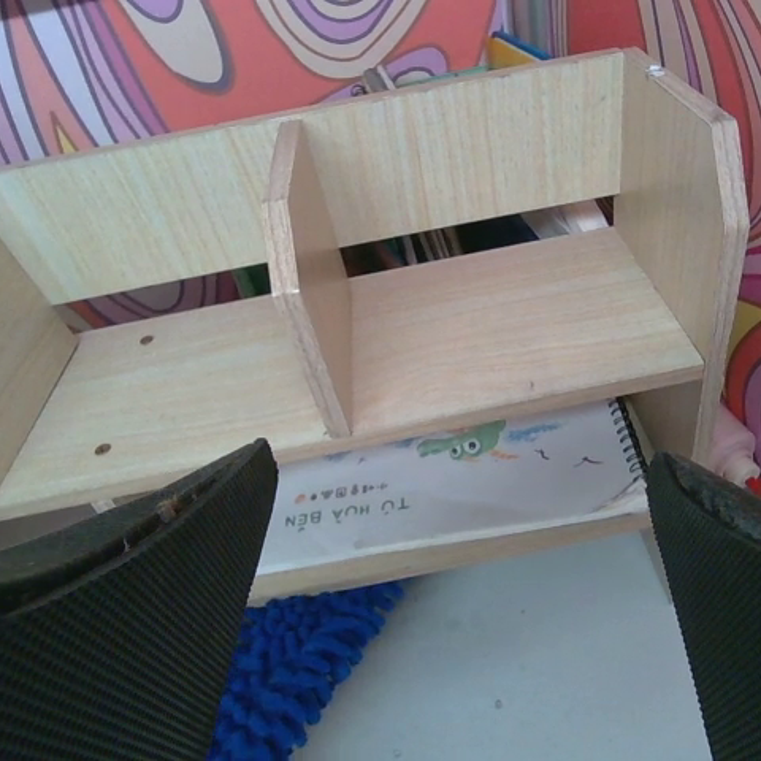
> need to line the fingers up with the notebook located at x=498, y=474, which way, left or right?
right
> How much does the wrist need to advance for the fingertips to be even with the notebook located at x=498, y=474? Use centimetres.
14.2
